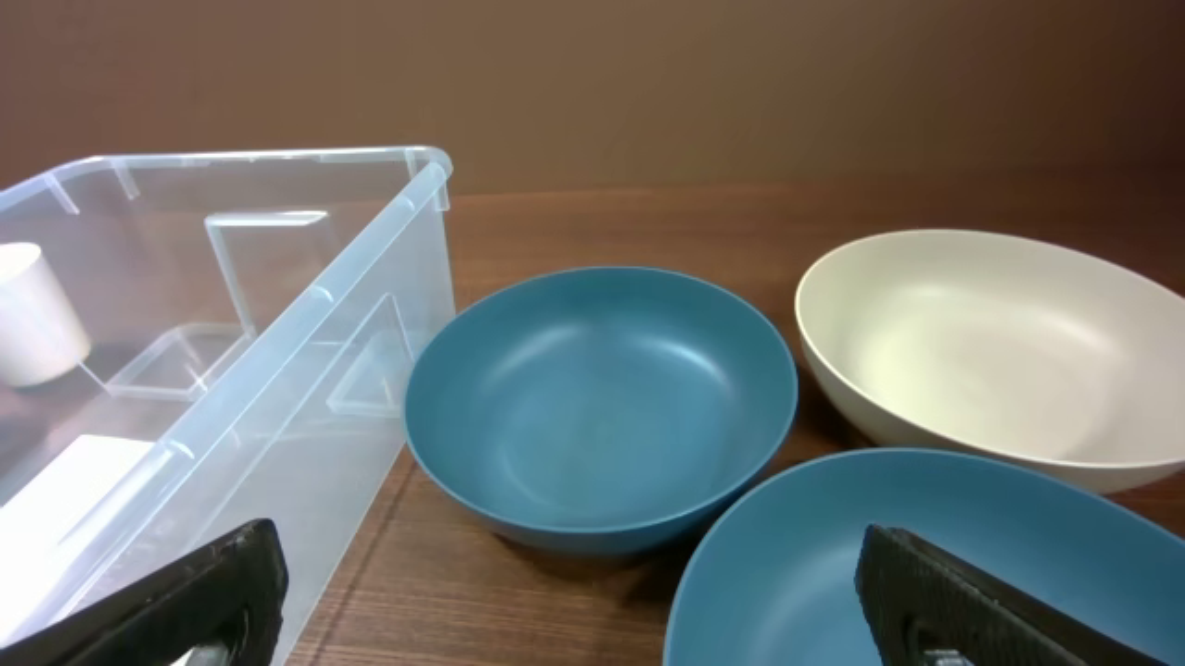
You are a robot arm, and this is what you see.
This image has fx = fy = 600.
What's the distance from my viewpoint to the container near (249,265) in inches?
16.0
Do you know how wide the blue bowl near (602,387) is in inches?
7.5
